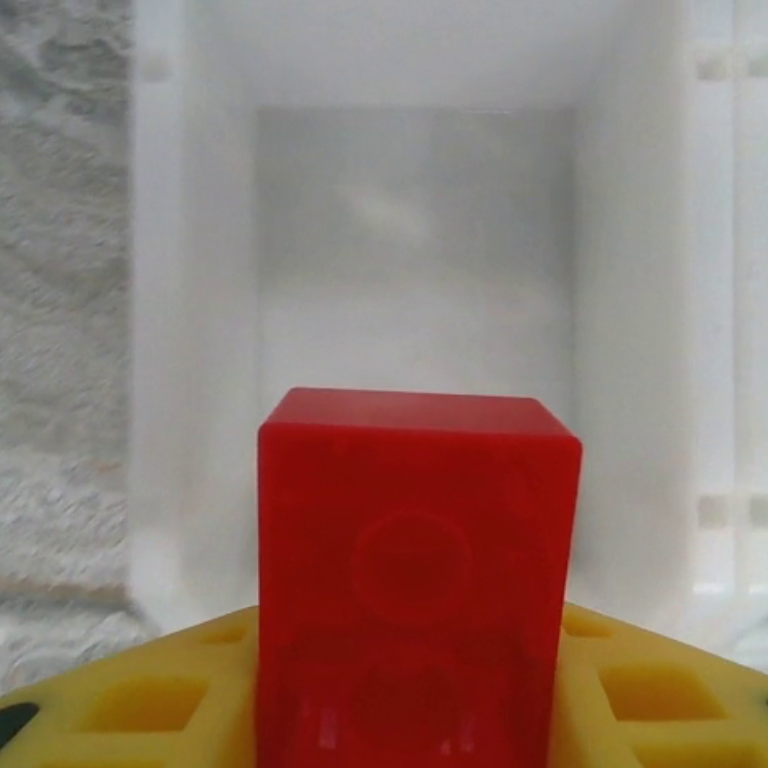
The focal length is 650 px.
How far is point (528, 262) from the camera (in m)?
0.20
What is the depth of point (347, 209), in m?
0.20
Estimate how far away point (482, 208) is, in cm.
20.3
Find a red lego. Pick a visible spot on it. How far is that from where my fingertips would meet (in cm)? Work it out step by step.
Where the fingertips would meet: at (396, 638), depth ≈ 9.3 cm
Red lego: at (418, 510), depth ≈ 6.4 cm
Ahead = object depth − fingertip depth = 6.4 − 9.3 = -2.9 cm
Right of the fingertips ≈ 0.2 cm
Down from the fingertips ≈ -2.4 cm
Total distance = √(ahead² + right² + down²) = √((-2.9)² + 0.2² + (-2.4)²) = 3.8 cm
